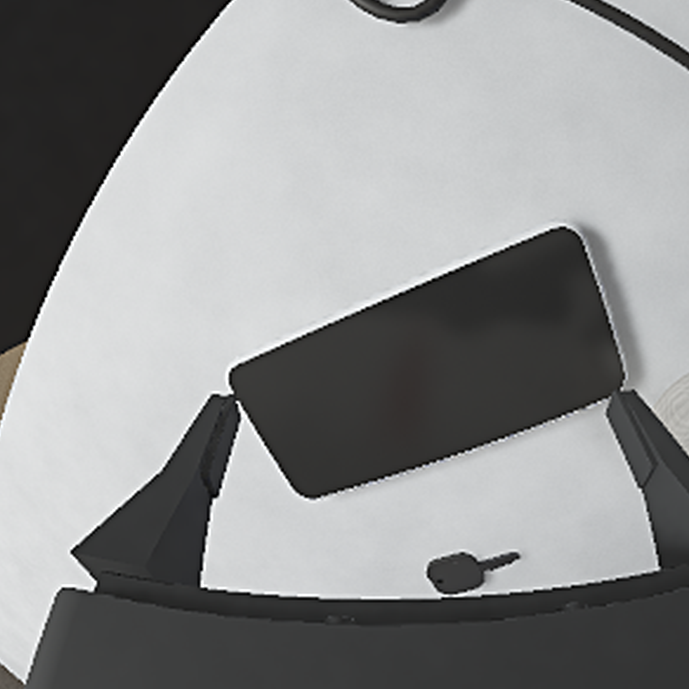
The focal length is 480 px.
### For this image, determine the depth of the phone.
0.170 m.

### Tell me the sideways distance I'd have to cover to line up with the key.
Right: 0.026 m.

### Would the hand remain short of the key following a 0.01 m forward move along its axis? Write 1 for yes and 0 for no.
1

### The point at (128,364) - right of the hand or not? Write 1 for yes and 0 for no.
0

### How far left/right must the TCP travel to sit in line with the phone?
Right: 0.007 m.

### how far r the fingers from the point at (468,586)
0.148 m.

